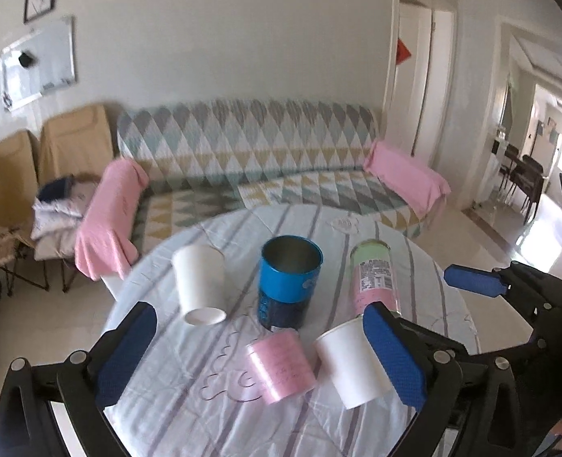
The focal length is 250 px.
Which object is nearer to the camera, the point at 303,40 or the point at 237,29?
the point at 237,29

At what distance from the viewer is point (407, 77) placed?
2083 mm

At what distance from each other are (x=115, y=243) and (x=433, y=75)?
9.632 ft

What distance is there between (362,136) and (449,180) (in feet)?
4.921

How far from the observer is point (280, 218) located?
482mm

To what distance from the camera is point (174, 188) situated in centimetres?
120.0

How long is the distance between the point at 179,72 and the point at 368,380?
4.783 feet

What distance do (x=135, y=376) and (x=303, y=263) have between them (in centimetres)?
23.2

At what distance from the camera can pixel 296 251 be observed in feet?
0.858

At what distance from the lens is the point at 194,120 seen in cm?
113.9

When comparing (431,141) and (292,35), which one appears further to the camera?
(431,141)

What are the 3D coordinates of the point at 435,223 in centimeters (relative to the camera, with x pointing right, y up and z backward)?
(96.0, 3.6, -133.5)

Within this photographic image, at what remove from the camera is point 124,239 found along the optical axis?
71.7 centimetres

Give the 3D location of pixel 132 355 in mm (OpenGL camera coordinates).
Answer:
(-56, -49, -75)

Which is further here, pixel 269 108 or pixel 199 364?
pixel 269 108

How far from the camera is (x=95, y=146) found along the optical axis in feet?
3.324

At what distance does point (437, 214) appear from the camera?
1.279 metres
